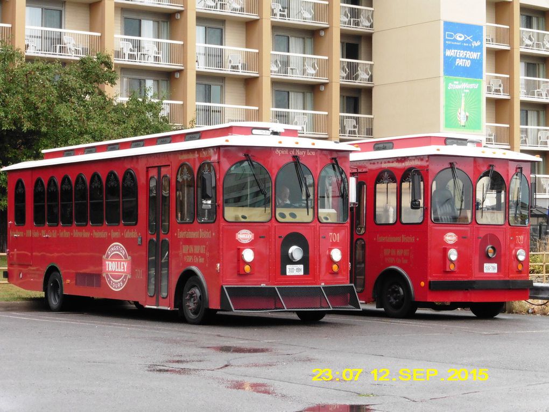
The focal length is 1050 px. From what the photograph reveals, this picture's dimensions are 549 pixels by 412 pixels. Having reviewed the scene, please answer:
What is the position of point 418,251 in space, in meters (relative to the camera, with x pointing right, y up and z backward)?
(2.57, -0.81, -18.83)

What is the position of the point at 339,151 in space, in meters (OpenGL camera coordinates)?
(1.09, 0.91, -17.52)

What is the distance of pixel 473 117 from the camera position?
51562 mm

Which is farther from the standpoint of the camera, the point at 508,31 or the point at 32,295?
the point at 508,31

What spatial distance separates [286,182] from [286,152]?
49cm

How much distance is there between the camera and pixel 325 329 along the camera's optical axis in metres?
16.7

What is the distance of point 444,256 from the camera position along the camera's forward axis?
18.8 meters

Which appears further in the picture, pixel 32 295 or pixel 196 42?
pixel 196 42

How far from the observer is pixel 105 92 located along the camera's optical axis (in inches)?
1566

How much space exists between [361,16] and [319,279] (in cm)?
3680

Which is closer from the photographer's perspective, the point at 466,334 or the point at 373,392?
the point at 373,392

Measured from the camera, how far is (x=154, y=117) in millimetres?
38125

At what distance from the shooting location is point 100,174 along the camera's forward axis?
19.6 m

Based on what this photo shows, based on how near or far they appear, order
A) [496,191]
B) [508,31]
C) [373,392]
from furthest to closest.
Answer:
[508,31] > [496,191] > [373,392]

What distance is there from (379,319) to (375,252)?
4.36 ft

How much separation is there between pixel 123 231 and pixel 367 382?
926cm

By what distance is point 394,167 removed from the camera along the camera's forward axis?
63.4ft

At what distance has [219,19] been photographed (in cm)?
4769

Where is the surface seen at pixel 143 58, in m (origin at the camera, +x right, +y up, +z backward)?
(-5.58, 6.28, -45.00)

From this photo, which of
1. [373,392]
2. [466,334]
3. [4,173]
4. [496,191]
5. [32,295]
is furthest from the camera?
[4,173]

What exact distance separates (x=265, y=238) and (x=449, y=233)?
3874 millimetres

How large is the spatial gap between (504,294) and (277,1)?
32314 millimetres

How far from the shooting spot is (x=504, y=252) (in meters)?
19.3
